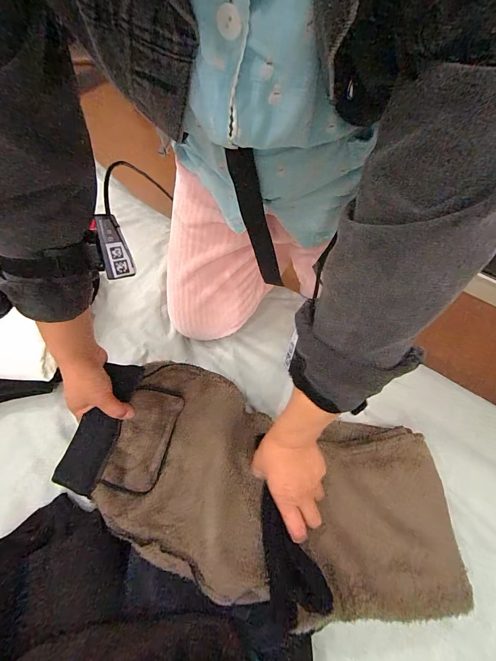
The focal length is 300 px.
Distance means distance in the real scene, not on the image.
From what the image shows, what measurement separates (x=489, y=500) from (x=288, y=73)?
0.649 m

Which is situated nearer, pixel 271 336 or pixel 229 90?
pixel 229 90

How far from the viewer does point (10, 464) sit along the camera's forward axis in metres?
0.559

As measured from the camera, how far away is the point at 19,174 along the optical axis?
0.808 feet

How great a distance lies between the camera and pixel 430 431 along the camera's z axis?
0.571 metres

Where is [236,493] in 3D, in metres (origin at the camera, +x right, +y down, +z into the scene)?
(-0.016, 0.224, 0.418)

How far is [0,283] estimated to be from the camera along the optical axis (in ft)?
0.976

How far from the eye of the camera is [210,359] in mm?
631

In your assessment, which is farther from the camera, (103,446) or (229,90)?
(103,446)

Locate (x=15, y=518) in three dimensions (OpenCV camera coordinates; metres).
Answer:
(-0.394, 0.319, 0.515)

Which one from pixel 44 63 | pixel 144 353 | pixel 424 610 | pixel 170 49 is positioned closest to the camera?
pixel 170 49

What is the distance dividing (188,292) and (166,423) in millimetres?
235

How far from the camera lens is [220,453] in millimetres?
436

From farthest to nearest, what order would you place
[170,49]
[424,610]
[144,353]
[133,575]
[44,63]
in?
[144,353]
[133,575]
[424,610]
[44,63]
[170,49]

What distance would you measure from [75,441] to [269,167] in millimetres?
419

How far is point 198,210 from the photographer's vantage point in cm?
49.0

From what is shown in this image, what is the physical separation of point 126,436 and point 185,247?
317 mm

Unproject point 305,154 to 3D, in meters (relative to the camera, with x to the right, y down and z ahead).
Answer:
(0.057, -0.174, 0.299)

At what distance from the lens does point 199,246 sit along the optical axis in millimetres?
519

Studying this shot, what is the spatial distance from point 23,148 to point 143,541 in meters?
0.446

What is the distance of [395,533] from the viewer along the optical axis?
41.3 cm

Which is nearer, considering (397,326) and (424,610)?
(397,326)

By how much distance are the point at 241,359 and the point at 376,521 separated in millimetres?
352
